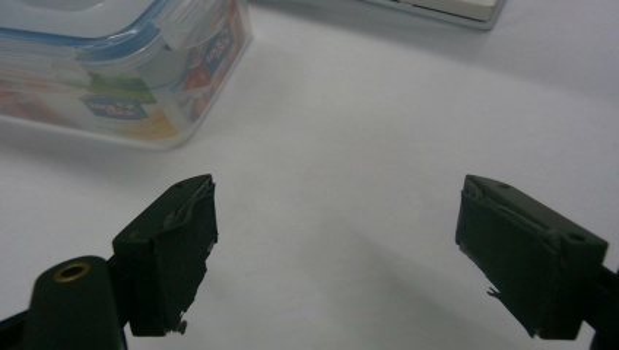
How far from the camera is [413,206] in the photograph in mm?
149

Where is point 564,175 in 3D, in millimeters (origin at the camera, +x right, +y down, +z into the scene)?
(124, 1, 152)

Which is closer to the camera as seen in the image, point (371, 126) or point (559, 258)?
point (559, 258)

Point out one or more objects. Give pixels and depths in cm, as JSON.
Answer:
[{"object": "container", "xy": [124, 66], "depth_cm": 13.8}]

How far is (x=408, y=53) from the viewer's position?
204mm

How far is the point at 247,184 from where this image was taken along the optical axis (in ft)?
0.529

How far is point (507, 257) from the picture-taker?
0.074 m

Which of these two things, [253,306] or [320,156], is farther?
[320,156]

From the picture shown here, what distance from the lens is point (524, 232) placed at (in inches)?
2.68

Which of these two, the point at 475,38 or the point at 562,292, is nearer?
the point at 562,292

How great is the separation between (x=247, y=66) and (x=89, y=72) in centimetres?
9.2

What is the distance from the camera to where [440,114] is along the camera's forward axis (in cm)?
17.7

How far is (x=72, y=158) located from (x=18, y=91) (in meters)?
0.043

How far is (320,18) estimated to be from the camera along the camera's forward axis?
231 millimetres

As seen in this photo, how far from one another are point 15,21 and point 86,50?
38 mm

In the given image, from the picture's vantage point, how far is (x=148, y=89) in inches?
5.95

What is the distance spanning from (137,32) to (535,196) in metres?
0.192

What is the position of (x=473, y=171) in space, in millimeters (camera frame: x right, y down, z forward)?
(82, -2, 157)
